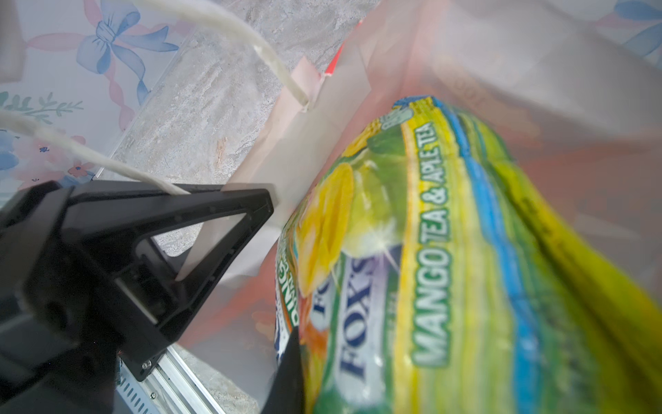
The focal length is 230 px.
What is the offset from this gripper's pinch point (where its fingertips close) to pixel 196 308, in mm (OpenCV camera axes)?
(-55, -4, 18)

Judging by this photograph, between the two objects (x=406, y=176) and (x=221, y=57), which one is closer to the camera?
(x=406, y=176)

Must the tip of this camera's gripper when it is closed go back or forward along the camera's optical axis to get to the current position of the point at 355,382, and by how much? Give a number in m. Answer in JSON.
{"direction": "back", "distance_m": 0.040}

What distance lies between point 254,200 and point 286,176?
22 millimetres

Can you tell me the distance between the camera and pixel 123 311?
90 millimetres

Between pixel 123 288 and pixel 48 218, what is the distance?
0.033 m

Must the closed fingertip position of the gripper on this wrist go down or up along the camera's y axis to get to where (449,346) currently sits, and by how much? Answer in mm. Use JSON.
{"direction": "up", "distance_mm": 22}

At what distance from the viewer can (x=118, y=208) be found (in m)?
0.089

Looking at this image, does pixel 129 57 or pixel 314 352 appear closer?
pixel 314 352

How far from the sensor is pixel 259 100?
0.427m

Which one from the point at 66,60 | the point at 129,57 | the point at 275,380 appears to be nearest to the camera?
the point at 275,380

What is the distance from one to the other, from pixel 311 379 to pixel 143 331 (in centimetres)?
7.8

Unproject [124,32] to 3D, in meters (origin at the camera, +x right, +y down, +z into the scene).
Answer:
(-0.358, -0.311, 0.441)

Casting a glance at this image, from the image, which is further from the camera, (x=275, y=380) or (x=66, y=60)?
(x=66, y=60)

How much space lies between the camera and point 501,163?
0.065 metres

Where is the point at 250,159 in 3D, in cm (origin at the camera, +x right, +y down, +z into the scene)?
(-3.2, -2.3, 12.1)

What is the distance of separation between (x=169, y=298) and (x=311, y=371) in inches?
3.04

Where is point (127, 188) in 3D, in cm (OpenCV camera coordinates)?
(-8.2, -0.8, 10.2)

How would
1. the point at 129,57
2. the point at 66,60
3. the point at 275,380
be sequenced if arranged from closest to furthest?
the point at 275,380 < the point at 66,60 < the point at 129,57

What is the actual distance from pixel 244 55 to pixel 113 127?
0.334 metres

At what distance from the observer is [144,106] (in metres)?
0.487

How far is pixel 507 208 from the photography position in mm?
60

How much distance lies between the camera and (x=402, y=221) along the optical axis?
0.063 m

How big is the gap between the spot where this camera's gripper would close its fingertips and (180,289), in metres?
0.067

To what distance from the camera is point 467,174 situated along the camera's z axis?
64 mm

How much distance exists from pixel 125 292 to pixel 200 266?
0.113ft

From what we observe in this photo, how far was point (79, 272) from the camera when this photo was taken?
76mm
